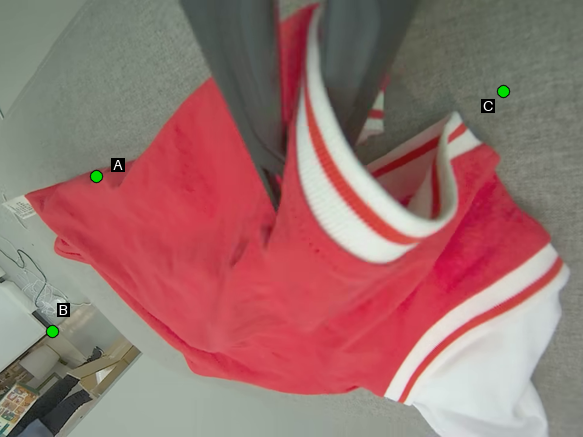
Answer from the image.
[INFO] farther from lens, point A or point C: Point A.
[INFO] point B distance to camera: 3.41 m.
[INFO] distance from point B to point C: 4.54 m.
